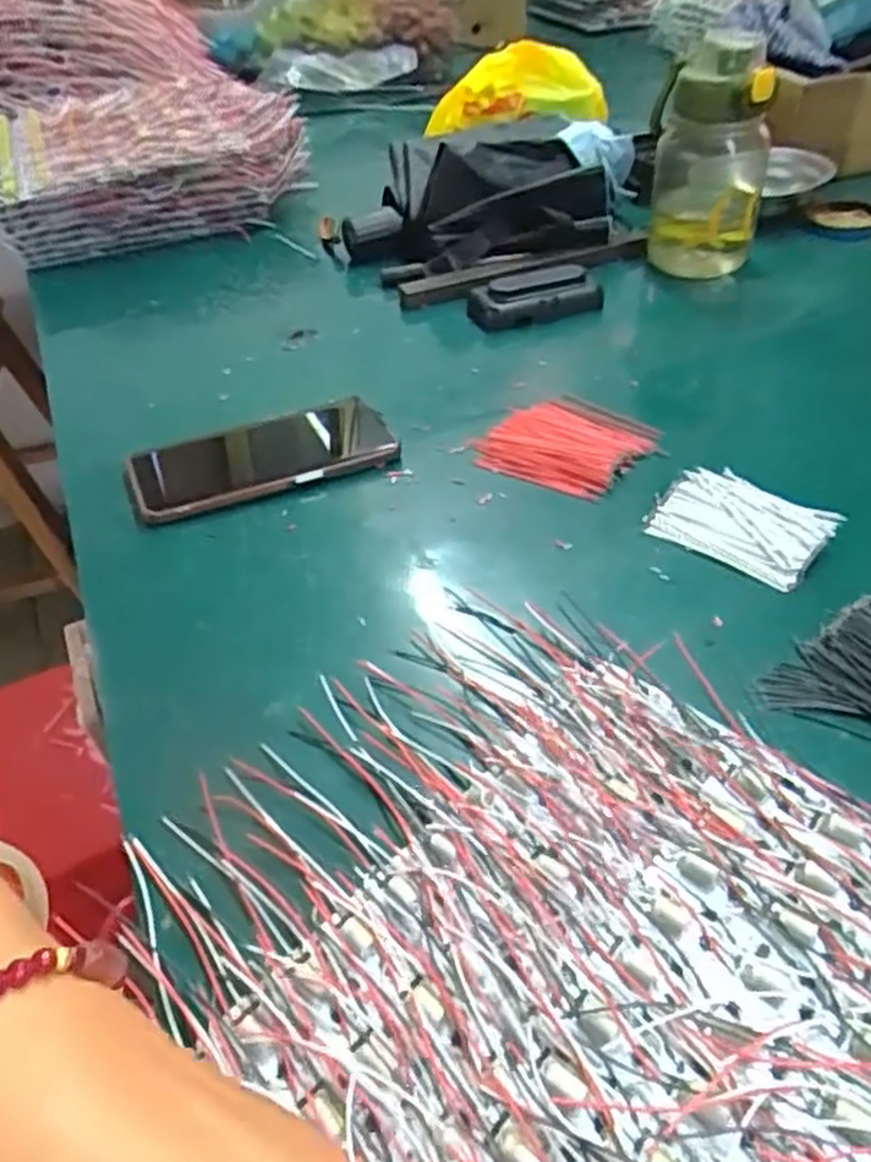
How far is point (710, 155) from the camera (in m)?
0.63
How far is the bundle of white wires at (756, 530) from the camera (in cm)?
45.1
